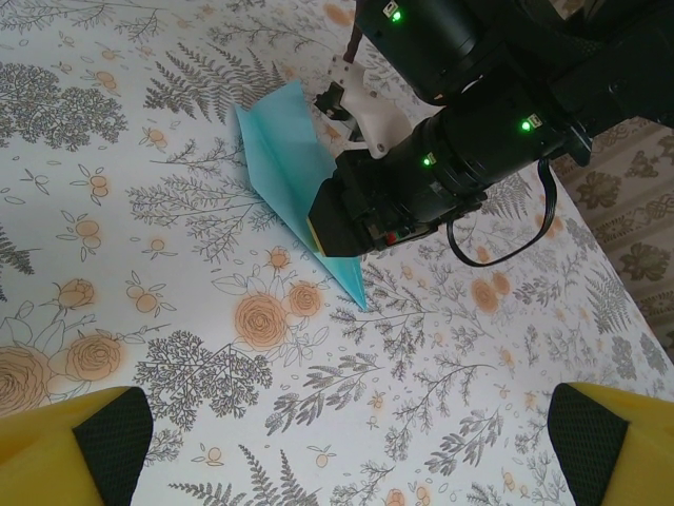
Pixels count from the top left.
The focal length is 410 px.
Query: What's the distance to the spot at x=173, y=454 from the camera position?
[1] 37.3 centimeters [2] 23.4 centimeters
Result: [2]
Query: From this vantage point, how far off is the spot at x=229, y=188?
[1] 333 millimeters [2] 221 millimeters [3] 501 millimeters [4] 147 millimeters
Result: [1]
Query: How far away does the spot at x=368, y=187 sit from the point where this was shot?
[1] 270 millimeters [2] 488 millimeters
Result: [1]
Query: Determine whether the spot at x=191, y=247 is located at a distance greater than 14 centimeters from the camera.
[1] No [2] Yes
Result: [2]
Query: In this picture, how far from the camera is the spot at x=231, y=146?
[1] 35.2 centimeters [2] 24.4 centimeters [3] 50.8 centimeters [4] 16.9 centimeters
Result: [1]
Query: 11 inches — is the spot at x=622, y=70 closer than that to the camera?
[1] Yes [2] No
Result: [1]
